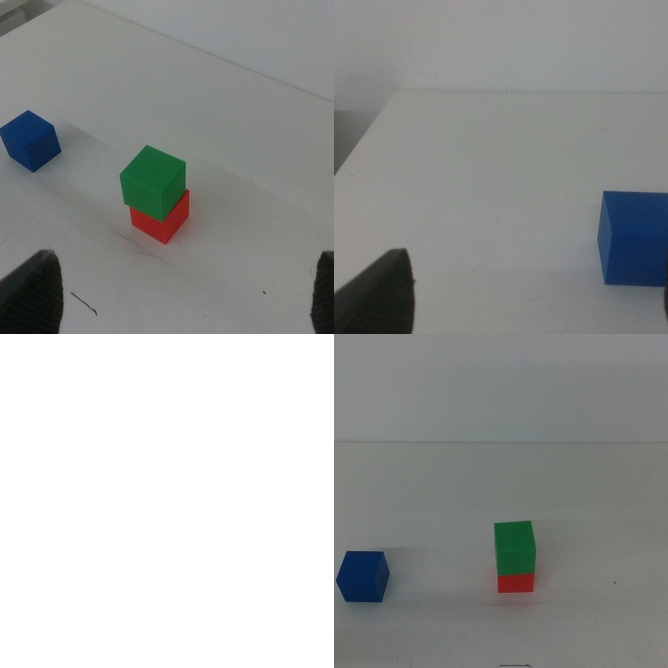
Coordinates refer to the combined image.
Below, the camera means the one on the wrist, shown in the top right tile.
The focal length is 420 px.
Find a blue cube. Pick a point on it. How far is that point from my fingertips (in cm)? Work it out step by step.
Where the fingertips would meet: pixel (543, 276), depth ≈ 11.9 cm
Blue cube: pixel (638, 235), depth ≈ 28.2 cm
Forward = object depth - fingertip depth = 28.2 - 11.9 = 16.3 cm
Right of the fingertips ≈ 6.9 cm
Down from the fingertips ≈ 1.5 cm
Distance = √(forward² + right² + down²) = √(16.3² + 6.9² + 1.5²) = 17.8 cm
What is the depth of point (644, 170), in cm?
44.8
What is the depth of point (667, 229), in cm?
28.6
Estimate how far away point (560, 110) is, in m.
0.580
